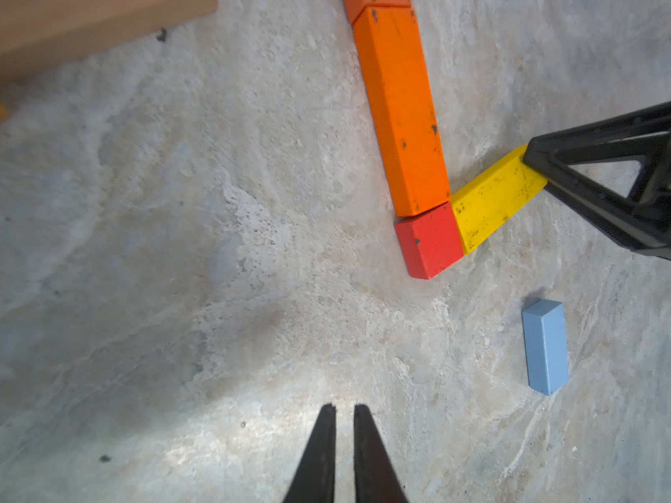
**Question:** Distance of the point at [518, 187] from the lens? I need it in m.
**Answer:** 0.173 m

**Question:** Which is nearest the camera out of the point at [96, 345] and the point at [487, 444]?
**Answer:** The point at [96, 345]

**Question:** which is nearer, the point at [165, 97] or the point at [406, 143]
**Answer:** The point at [165, 97]

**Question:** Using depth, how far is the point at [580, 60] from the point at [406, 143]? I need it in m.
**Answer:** 0.216 m

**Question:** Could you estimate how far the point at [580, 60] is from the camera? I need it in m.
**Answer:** 0.227 m

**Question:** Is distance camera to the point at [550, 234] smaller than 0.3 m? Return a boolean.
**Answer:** True

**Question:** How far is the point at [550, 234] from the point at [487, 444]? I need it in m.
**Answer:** 0.157 m

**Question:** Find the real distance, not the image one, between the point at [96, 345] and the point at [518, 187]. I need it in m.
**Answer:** 0.221 m

